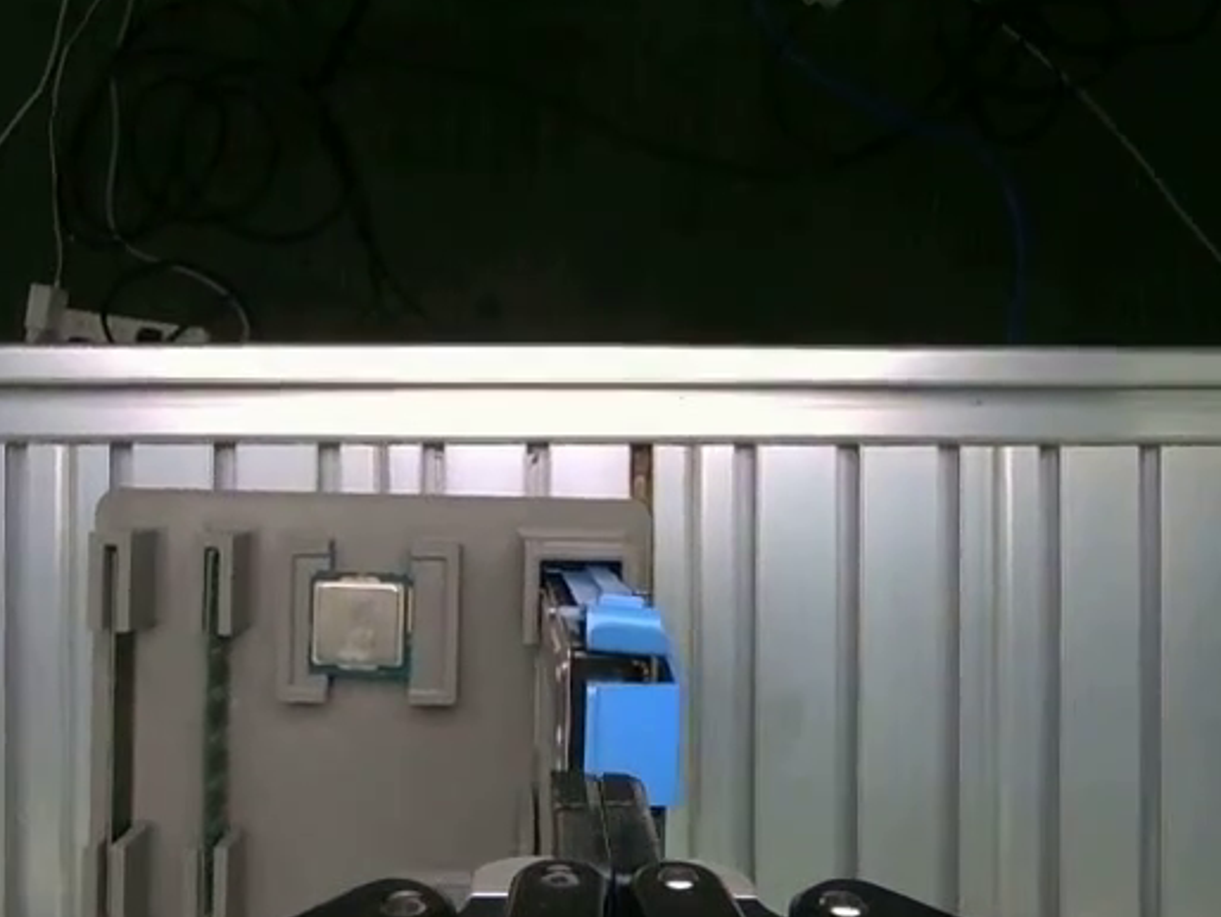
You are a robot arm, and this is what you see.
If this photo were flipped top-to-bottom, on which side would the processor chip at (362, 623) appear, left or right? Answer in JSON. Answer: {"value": "left"}
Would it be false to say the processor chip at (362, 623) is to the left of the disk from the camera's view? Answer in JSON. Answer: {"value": "no"}
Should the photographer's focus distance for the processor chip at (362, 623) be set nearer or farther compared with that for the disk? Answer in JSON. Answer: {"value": "farther"}
